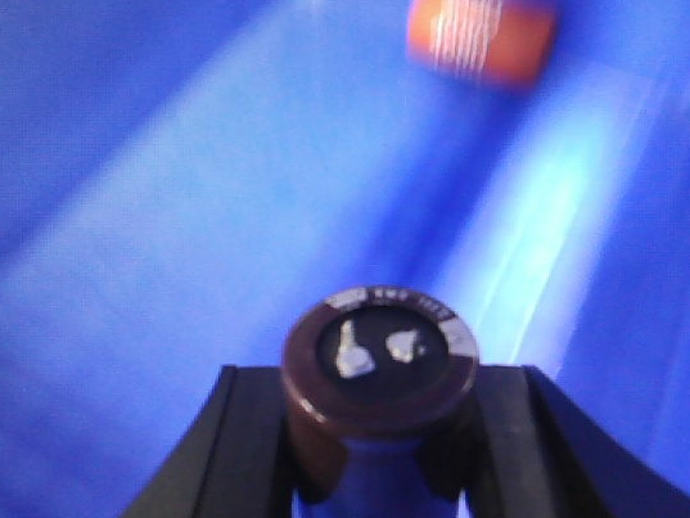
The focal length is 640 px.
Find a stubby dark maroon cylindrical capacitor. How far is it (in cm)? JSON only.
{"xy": [380, 363], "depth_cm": 9.5}
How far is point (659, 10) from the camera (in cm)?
36.1
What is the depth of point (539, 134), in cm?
38.1
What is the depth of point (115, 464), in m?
0.268
